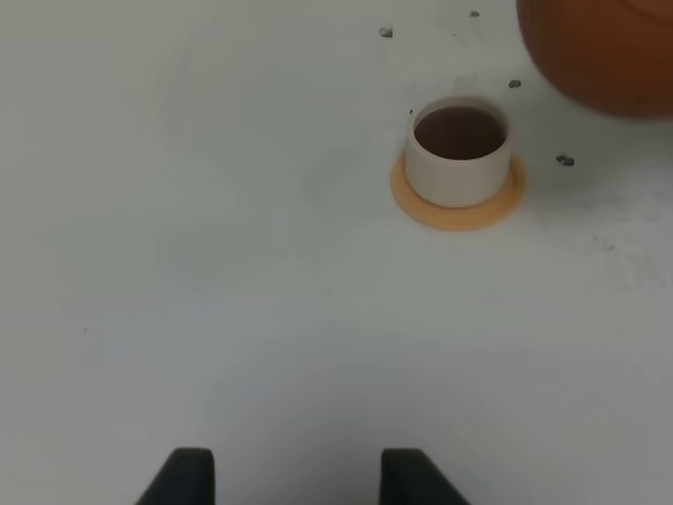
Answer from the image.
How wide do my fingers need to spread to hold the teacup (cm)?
5.3 centimetres

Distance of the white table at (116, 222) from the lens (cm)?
46.0 centimetres

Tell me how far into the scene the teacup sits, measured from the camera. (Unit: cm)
44.2 centimetres

